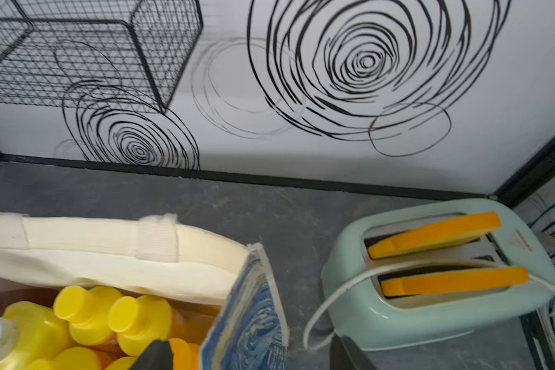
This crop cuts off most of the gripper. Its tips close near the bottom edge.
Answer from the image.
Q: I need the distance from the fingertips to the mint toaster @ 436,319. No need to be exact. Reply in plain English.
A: 277 mm.
